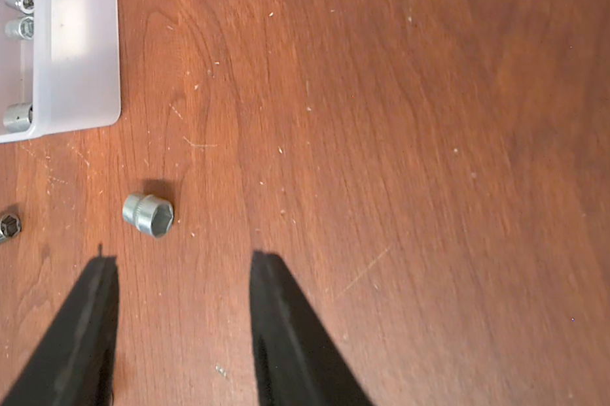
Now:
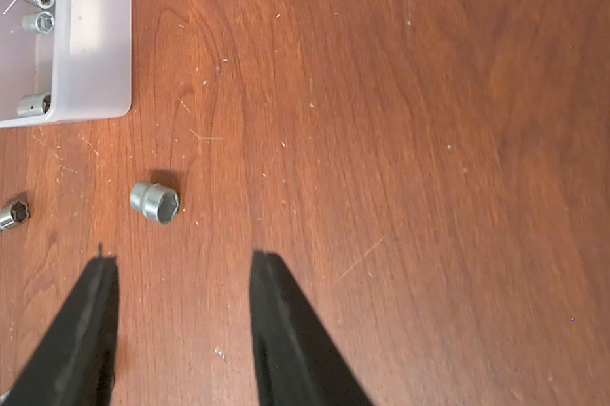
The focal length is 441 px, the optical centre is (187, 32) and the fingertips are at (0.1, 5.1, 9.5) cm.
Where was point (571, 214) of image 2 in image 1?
[589, 220]
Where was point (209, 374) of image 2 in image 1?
[211, 393]
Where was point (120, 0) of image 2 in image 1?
[106, 2]
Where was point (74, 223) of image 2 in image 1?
[67, 236]
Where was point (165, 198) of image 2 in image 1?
[159, 210]
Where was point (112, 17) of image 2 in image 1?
[98, 21]
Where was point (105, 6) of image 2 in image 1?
[89, 10]
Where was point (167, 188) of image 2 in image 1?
[160, 200]
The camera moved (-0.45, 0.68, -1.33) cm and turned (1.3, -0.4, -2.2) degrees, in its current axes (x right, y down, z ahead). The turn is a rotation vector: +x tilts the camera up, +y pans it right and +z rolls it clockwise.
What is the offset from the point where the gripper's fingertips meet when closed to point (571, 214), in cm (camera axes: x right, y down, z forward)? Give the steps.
Same point in image 1: (589, 220)
Lens distortion: small
Corrected for the turn = (589, 220) rotated by (-1.3, 0.4, 2.2) degrees = (591, 249)
Shift in y = 249 - 214 = 35 px
Pixels from centre = 249 - 32 = 217 px
Depth = (focal length × move down - pixels from centre × move ahead) / shift = (441 × 0.68 - 217 × (-1.33)) / 35 = (299.88 - (-288.61)) / 35 = 588.49 / 35 = 16.8 cm
Right of the camera ≈ 14.7 cm
Down from the camera ≈ 6.5 cm
From the fingertips = (right, down, depth) - fingertips = (14.7, 6.5, 16.8) - (0.1, 5.1, 9.5) = (14.6, 1.4, 7.3) cm
Would closing now pinch that exact spot? no
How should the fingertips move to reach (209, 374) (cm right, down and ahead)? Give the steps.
Same point in image 1: (211, 393)
Lens distortion: small
Corrected for the turn = (211, 393) rotated by (-1.3, 0.4, 2.2) degrees = (200, 411)
Shift in y = 411 - 374 = 37 px
Pixels from centre = 411 - 32 = 379 px
Depth = (focal length × move down - pixels from centre × move ahead) / shift = (441 × 0.68 - 379 × (-1.33)) / 37 = (299.88 - (-504.07)) / 37 = 803.95 / 37 = 21.7 cm
Right of the camera ≈ 1.1 cm
Down from the camera ≈ 15.8 cm
From the fingertips = (right, down, depth) - fingertips = (1.1, 15.8, 21.7) - (0.1, 5.1, 9.5) = (1.0, 10.7, 12.2) cm
Would closing now pinch that exact spot? no
